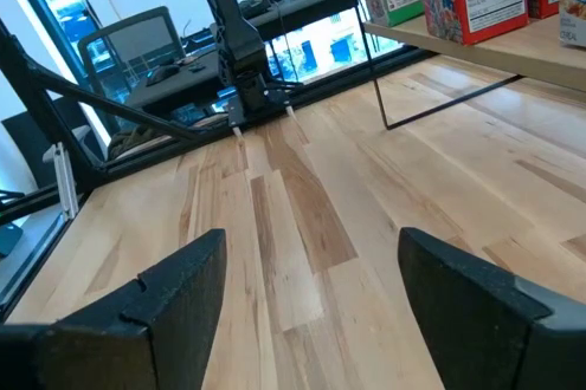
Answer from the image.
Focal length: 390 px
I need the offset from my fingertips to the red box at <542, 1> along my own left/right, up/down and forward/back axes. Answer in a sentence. Seen from the gripper's frame, the fingertips reach the red box at <542, 1> by moving 16.0 centimetres to the right, 7.6 centimetres up and 17.9 centimetres forward.
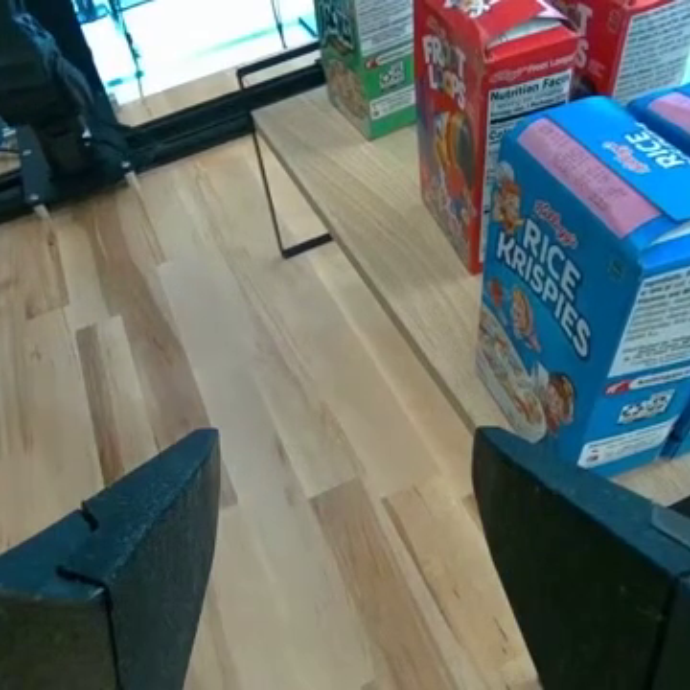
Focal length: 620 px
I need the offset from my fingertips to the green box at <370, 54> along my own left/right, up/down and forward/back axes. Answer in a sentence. Seen from the gripper's frame, the fingertips reach the green box at <370, 54> by moving 3.5 centimetres to the right, 8.9 centimetres up and 32.4 centimetres forward.
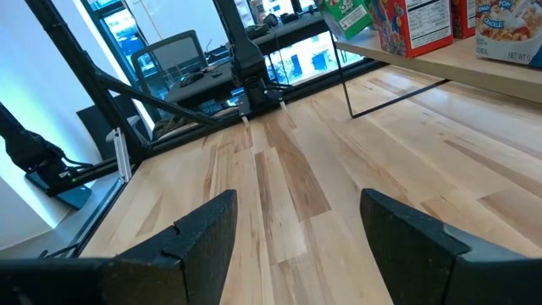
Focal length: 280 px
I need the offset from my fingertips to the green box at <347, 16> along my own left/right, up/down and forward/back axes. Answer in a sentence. Seen from the gripper's frame, the fingertips reach the green box by moving 8.7 centimetres to the right, 9.9 centimetres up and 32.6 centimetres forward.
